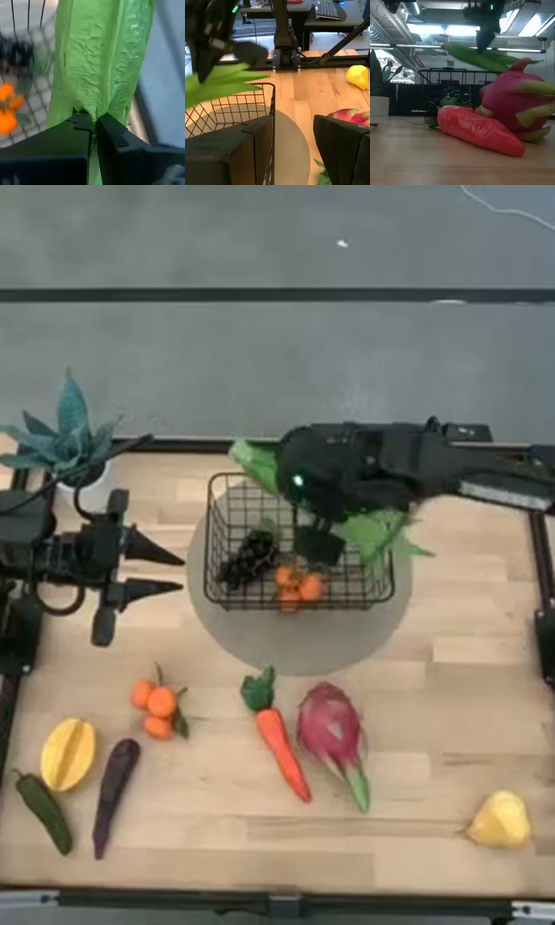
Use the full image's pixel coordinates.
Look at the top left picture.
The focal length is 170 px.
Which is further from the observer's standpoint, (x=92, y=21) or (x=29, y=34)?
(x=29, y=34)

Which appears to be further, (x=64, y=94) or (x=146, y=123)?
(x=146, y=123)

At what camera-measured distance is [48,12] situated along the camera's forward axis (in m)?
0.312

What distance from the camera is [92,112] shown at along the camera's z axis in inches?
3.86

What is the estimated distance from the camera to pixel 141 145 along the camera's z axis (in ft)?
0.220

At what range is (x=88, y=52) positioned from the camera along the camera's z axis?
9.5 cm

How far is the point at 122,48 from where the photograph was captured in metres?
0.099

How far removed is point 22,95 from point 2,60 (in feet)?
0.217

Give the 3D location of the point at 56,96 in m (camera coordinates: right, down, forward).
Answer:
(-0.025, 0.003, 0.114)

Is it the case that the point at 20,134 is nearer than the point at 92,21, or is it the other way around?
the point at 92,21

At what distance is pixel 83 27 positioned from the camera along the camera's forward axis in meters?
0.093

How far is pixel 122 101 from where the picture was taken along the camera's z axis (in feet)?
0.362

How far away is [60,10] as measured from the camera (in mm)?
101

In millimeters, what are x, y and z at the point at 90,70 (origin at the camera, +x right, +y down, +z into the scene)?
(-1, -12, 97)

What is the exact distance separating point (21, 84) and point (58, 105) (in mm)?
187

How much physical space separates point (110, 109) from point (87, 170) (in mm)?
73

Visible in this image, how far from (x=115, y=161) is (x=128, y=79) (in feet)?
0.183
